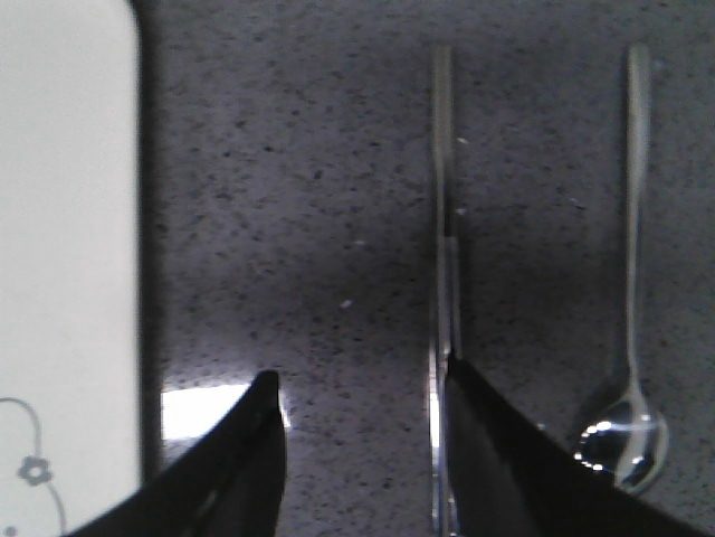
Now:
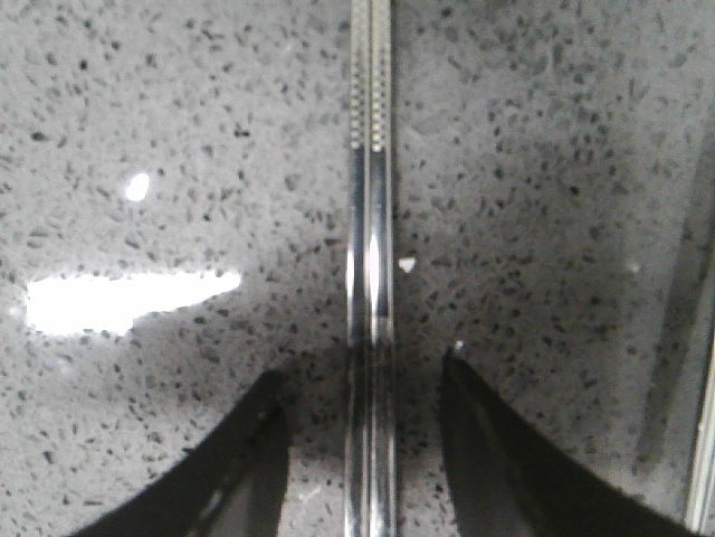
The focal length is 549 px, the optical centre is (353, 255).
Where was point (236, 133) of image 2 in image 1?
[368, 143]
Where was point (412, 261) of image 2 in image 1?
[463, 208]
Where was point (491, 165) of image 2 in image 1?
[500, 155]
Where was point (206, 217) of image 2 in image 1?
[352, 187]
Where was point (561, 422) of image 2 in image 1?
[553, 299]
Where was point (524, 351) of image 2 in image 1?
[528, 257]
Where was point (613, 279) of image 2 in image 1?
[571, 214]
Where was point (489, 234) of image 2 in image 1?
[503, 192]
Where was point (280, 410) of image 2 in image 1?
on the gripper
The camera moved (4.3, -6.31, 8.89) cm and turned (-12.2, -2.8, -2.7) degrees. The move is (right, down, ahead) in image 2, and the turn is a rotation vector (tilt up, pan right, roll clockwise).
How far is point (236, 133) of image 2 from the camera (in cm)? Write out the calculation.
Match in image 1: (368, 143)
Lens distortion: small
Corrected for the turn = (368, 143) rotated by (12.2, 2.8, 2.7) degrees = (406, 15)
Shift in x = 406 - 236 = 170 px
Pixels from centre = 406 - 353 = 53 px
Depth = (focal length × move right - pixels from centre × move ahead) / shift = (549 × 4.3 - 53 × 8.89) / 170 = (2360.7 - 471.17) / 170 = 1889.53 / 170 = 11.1 cm
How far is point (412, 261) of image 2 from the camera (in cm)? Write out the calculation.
Match in image 1: (463, 208)
Lens distortion: small
Corrected for the turn = (463, 208) rotated by (12.2, 2.8, 2.7) degrees = (502, 91)
Shift in y = 91 - 261 = -170 px
Pixels from centre = 91 - 255 = -164 px
Depth = (focal length × move down - pixels from centre × move ahead) / shift = (549 × (-6.31) - (-164) × 8.89) / (-170) = (-3464.19 - (-1457.96)) / (-170) = -2006.23 / (-170) = 11.8 cm
